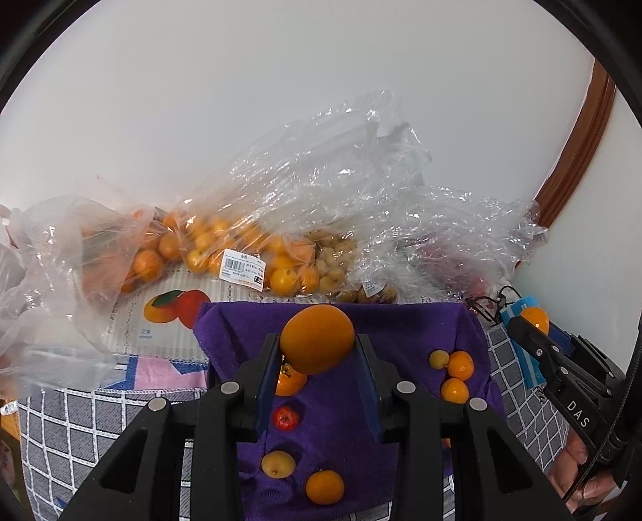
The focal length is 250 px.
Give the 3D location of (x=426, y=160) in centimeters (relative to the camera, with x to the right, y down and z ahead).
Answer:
(14.2, -15.4, 27.1)

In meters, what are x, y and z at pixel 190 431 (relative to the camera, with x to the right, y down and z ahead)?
(-0.041, 0.049, 0.061)

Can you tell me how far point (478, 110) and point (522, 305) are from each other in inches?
12.61

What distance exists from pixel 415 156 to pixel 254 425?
31.8 centimetres

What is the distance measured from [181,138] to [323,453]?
0.37 metres

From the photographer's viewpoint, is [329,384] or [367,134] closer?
[367,134]

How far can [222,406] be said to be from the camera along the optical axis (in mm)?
65

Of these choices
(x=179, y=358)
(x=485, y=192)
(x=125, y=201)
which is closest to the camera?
(x=179, y=358)

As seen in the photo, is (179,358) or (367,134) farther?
(179,358)

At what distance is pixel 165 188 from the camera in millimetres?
271

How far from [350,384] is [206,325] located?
15.6 centimetres

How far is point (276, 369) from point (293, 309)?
14.7 cm

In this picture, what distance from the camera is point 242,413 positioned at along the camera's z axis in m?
0.07

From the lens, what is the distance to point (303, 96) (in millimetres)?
224

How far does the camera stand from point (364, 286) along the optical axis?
295 mm

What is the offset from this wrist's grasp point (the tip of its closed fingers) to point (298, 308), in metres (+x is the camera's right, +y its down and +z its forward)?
(-0.018, -0.004, 0.118)

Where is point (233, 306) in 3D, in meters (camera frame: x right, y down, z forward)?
(-0.081, 0.027, 0.230)

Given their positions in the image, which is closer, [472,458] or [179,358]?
[472,458]

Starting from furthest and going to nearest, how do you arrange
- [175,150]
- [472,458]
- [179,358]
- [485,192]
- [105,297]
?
[485,192] → [175,150] → [179,358] → [105,297] → [472,458]

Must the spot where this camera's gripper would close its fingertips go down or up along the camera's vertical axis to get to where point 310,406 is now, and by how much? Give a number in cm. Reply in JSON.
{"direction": "down", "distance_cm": 8.8}

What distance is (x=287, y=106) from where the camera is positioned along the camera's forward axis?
0.23 m

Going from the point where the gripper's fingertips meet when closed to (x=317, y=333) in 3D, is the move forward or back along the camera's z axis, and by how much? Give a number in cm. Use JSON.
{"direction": "back", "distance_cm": 2.4}

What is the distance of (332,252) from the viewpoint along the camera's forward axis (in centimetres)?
30.6

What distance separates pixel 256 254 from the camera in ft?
0.88

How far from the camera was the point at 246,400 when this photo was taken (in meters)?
0.07

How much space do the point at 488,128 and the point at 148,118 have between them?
483 mm

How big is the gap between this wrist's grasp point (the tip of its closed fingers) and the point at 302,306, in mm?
121
